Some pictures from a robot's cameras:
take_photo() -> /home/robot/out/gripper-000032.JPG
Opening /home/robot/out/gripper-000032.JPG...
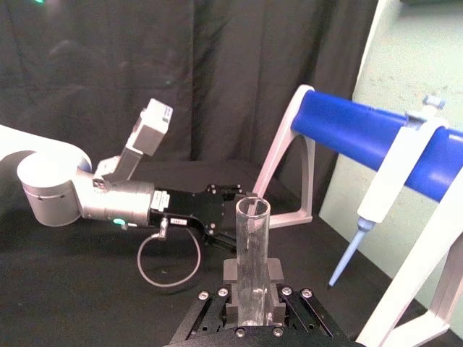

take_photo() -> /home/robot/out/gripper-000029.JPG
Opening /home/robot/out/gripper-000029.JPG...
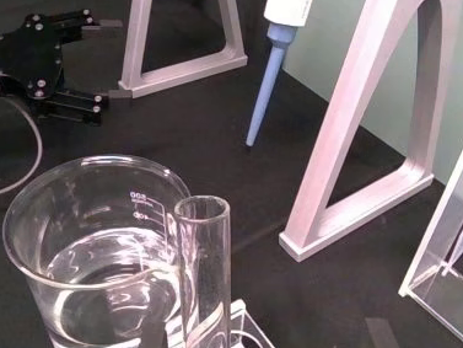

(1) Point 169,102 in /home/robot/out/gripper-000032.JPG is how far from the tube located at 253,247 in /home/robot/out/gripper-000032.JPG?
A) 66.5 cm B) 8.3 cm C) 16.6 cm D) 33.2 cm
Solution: A
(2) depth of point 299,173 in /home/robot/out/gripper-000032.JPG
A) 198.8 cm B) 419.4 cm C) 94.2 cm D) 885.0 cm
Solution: C
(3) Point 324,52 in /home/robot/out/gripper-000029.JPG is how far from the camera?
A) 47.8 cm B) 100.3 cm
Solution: B
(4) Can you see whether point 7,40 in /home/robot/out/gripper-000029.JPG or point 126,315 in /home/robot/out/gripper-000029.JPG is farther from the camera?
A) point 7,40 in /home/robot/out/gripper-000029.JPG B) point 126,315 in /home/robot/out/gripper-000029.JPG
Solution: A
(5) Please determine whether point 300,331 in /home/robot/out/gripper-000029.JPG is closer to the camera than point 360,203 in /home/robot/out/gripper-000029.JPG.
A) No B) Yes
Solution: B
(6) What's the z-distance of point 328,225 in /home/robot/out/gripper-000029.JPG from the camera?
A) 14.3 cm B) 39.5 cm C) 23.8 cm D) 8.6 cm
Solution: B
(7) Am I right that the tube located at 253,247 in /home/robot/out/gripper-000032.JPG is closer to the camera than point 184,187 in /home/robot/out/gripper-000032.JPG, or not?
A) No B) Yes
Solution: B
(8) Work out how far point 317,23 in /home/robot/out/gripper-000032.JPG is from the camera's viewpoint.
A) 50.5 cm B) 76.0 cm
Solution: B
